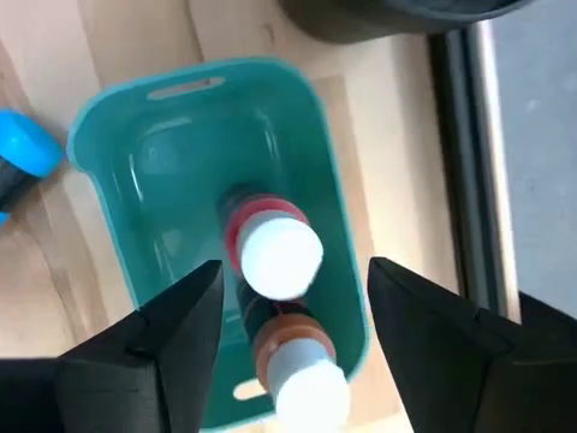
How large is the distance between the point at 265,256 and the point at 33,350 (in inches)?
6.76

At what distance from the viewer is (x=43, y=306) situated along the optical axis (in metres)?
0.21

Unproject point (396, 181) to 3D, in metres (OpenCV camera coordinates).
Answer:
(0.065, -0.022, 0.243)

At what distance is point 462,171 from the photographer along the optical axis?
0.23 metres

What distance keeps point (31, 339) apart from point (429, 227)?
0.801 ft

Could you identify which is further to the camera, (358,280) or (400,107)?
(400,107)

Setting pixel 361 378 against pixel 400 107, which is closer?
pixel 400 107

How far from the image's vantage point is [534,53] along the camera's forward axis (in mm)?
1233

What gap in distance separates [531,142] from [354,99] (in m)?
1.29

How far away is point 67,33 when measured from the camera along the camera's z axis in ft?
0.62

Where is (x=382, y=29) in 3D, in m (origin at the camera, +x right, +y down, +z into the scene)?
(0.037, -0.073, 0.154)

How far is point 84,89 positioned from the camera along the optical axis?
0.642 feet

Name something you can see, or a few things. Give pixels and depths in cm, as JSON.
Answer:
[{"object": "small teal bin", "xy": [143, 156], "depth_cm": 20.6}]

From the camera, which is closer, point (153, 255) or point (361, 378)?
point (153, 255)

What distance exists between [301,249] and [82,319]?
0.15 m

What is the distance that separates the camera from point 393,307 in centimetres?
9.3

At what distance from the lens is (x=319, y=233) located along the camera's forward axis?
0.657ft

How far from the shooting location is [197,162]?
213mm
